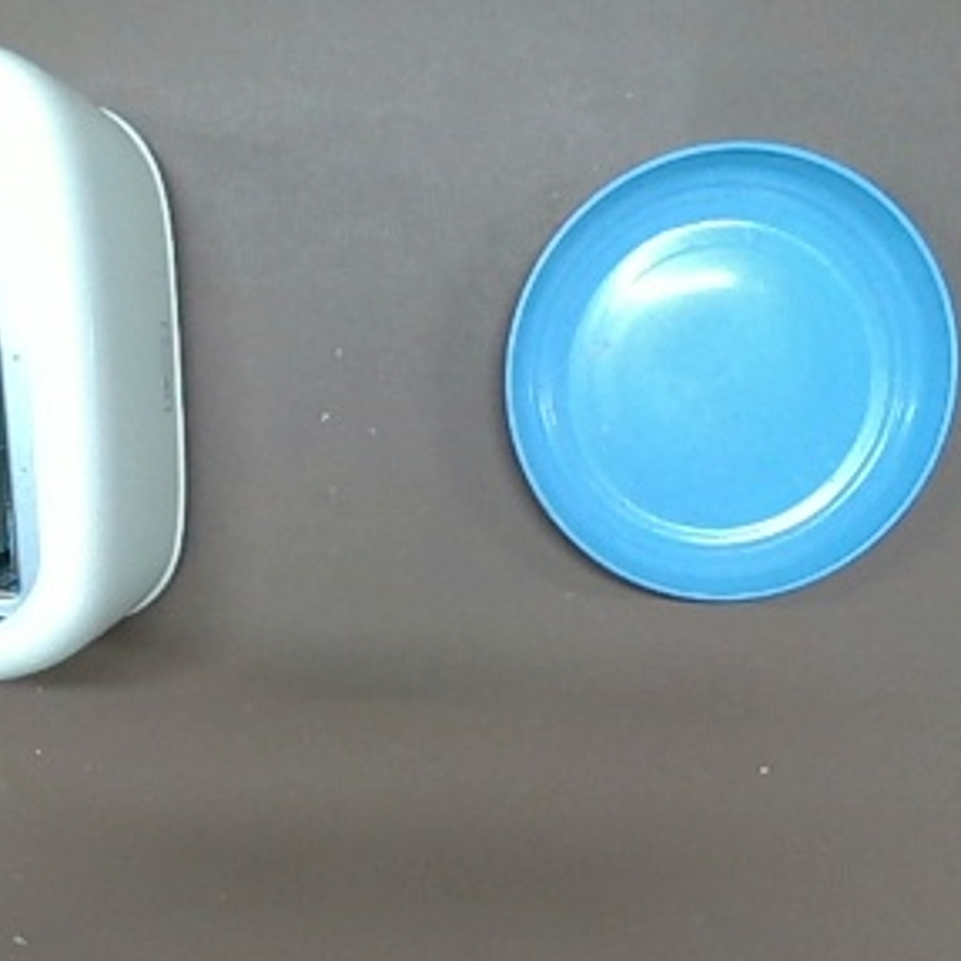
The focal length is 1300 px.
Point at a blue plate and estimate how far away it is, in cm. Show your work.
Location: (734, 323)
Edge pixels: (731, 145), (731, 597)
Size in pixels = 597 - 145 = 452 px
Physical size ~ 19.7 cm
Distance from the camera = focal length * physical size / size in pixels = 1300 * 19.7 / 452 = 56.7 cm
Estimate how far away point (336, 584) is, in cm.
61.5
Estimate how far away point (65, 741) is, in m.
0.634
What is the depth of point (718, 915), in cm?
64.4
